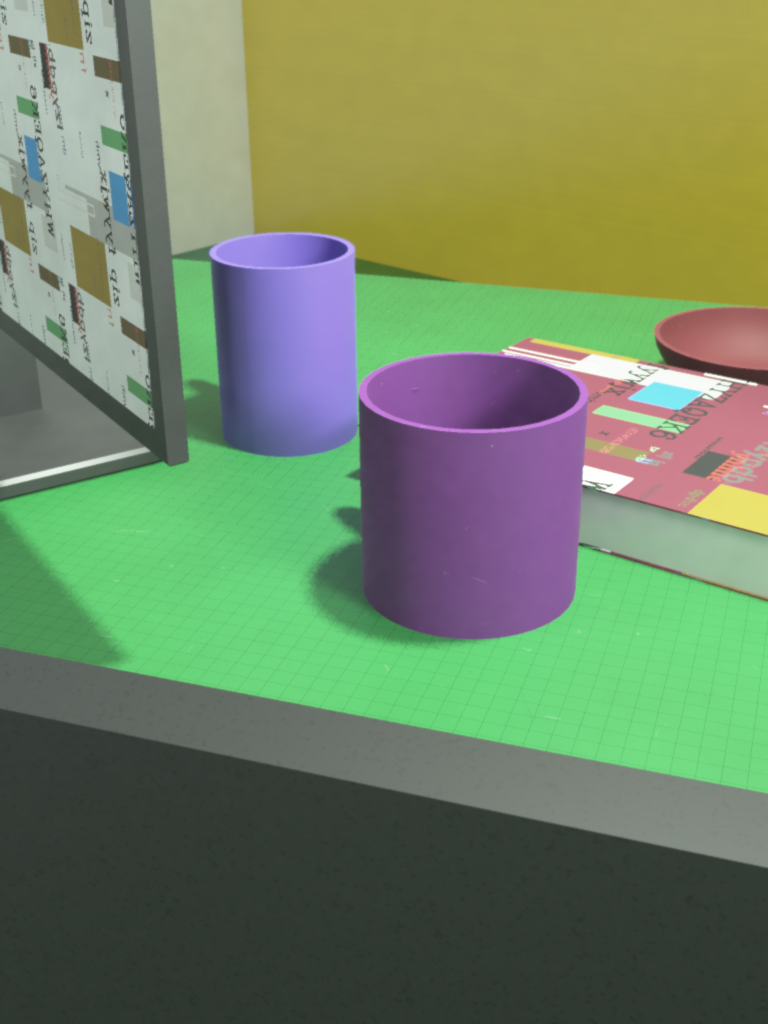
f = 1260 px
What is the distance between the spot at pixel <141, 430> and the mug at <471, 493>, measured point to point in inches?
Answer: About 5 inches
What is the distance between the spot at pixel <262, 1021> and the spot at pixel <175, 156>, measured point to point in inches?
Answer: About 182 inches
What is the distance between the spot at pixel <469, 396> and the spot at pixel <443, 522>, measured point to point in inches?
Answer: About 3 inches
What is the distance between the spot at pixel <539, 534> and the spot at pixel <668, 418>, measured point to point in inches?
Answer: About 7 inches
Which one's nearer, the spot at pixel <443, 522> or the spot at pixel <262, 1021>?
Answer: The spot at pixel <262, 1021>
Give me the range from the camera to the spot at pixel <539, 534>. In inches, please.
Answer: About 18 inches
